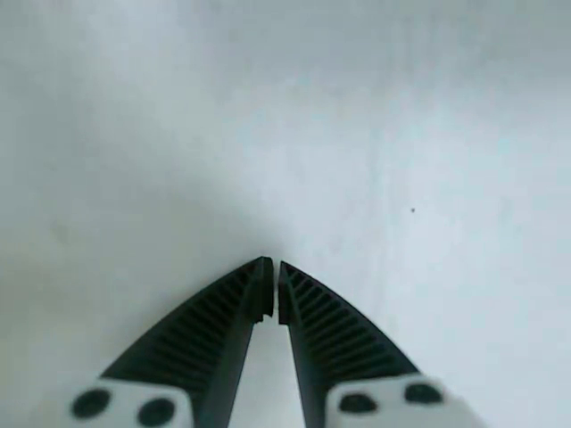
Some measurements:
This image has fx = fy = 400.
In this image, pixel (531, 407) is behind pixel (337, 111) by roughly 2.1 cm.
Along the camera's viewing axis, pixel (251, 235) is 11.9 cm out.
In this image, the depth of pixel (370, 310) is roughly 12.6 cm.
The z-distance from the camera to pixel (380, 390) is 7.6 cm.
